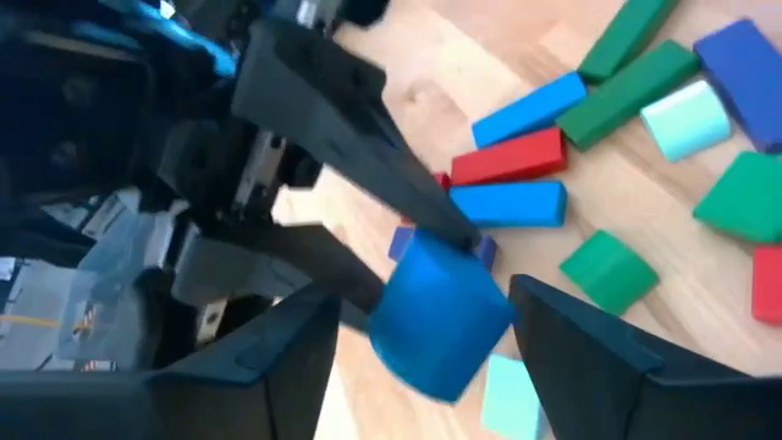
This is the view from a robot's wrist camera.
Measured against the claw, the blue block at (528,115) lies right.
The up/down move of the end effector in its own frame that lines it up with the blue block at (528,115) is three centimetres up.
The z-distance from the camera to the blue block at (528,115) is twenty-six centimetres.
